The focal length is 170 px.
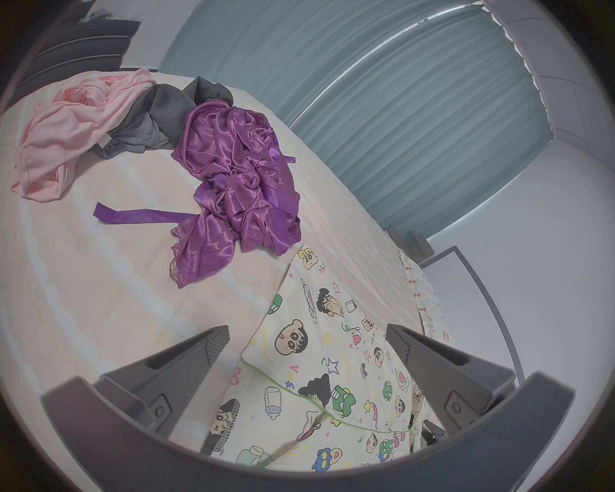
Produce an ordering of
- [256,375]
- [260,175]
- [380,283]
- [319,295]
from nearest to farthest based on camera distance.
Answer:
[256,375]
[260,175]
[319,295]
[380,283]

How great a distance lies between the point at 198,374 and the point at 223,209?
0.18 metres

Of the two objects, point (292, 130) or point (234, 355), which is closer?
point (234, 355)

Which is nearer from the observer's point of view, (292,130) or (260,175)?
(260,175)

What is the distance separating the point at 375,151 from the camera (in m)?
1.13

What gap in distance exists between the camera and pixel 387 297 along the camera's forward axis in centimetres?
51.9

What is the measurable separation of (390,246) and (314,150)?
0.93m

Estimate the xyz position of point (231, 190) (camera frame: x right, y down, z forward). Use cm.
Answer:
(-9.6, -7.1, 19.6)

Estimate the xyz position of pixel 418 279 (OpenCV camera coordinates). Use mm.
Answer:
(694, 207, 892)

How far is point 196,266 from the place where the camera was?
0.497 feet

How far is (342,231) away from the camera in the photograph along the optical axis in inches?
21.13

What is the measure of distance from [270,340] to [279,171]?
11.20 inches

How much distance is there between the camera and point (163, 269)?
13.5 cm

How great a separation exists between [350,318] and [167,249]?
316 mm

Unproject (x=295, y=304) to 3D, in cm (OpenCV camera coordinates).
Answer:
(-1.5, 8.1, 22.3)

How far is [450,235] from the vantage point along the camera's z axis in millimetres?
1276

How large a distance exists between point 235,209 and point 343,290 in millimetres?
248

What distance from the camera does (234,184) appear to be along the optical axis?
19.5 cm

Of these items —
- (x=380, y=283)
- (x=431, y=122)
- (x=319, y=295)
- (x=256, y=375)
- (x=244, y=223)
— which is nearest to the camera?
(x=256, y=375)

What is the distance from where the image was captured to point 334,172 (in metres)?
1.29

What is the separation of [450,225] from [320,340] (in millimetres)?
1852

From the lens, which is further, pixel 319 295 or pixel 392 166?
pixel 392 166

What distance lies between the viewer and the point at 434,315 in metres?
0.68
